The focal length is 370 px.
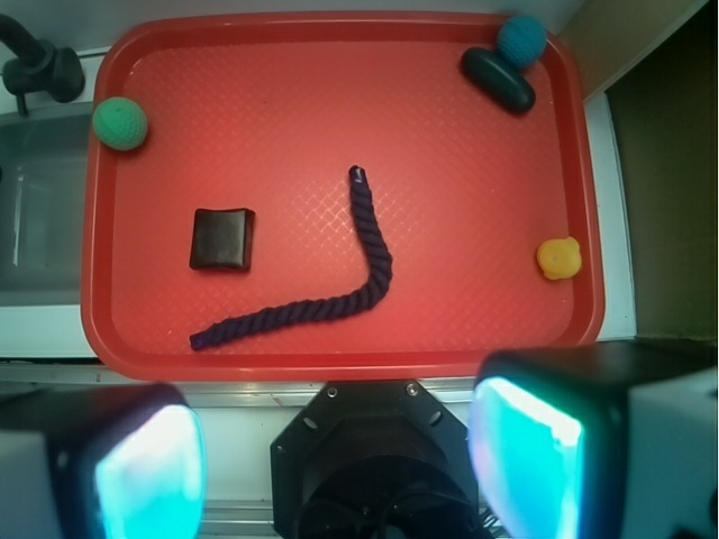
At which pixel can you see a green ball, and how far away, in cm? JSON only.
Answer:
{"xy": [119, 121], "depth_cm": 26.7}

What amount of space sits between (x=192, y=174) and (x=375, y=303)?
0.180 meters

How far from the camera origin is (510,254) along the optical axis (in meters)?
0.295

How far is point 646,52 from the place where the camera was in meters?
0.231

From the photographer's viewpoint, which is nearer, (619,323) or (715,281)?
(715,281)

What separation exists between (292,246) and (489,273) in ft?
0.516

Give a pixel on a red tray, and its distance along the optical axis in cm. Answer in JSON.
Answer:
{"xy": [338, 45], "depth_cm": 30.9}

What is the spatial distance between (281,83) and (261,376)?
23.7 cm

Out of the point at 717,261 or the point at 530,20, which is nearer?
the point at 717,261

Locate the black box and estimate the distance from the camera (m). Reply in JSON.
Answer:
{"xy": [221, 240], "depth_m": 0.267}

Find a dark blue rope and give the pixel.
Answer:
(343, 305)

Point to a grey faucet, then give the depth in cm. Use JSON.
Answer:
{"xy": [41, 69], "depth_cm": 27.2}

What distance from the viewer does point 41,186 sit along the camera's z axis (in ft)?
0.984

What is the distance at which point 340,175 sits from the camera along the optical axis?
298 millimetres

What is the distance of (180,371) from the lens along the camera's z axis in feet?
0.890

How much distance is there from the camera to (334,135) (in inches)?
11.85

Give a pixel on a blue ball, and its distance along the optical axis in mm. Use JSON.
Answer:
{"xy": [521, 40], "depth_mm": 291}

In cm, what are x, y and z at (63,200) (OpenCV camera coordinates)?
(-23.6, -6.3, 29.9)

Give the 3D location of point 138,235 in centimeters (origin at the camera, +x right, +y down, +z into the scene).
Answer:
(-16.2, -3.2, 29.1)

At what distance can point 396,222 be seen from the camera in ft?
0.967

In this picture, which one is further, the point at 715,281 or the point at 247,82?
the point at 247,82

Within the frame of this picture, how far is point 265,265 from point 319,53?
0.186 m

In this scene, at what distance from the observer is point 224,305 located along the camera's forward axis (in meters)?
0.287
